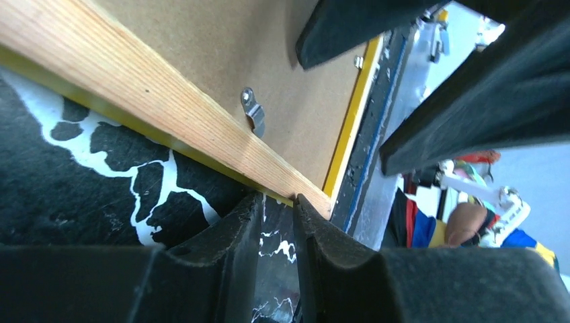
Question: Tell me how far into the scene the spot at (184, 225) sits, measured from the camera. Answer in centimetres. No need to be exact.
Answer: 11

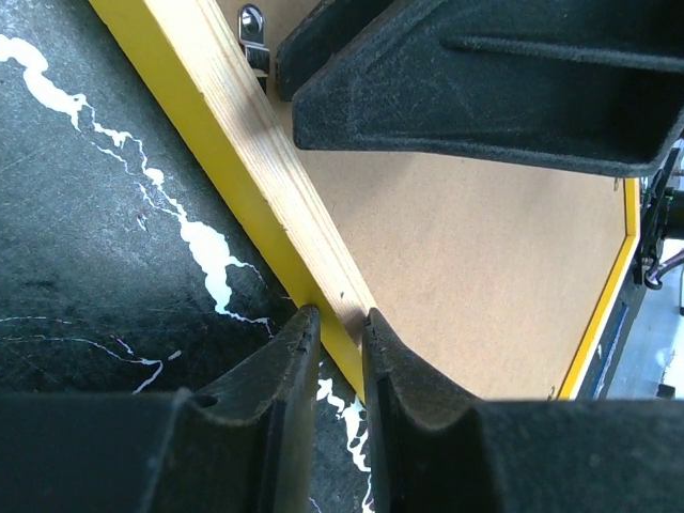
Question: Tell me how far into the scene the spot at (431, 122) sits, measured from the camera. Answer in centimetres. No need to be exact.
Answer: 10

